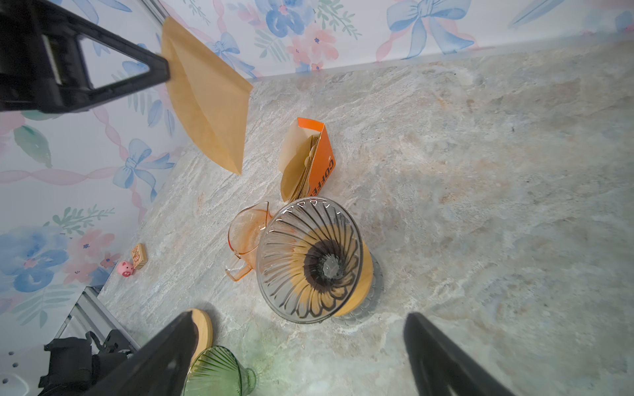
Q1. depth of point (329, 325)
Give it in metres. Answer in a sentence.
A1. Relative to the camera, point (329, 325) sits at a depth of 0.334 metres.

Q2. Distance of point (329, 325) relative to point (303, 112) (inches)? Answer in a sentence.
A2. The 3D distance between point (303, 112) and point (329, 325) comes to 17.5 inches.

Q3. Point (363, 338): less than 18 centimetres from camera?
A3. no

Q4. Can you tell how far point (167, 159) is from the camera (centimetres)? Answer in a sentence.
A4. The range from the camera to point (167, 159) is 75.5 centimetres.

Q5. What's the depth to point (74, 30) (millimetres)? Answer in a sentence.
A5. Point (74, 30) lies at roughly 156 millimetres from the camera.

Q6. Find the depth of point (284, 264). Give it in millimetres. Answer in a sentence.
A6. The camera is separated from point (284, 264) by 250 millimetres.

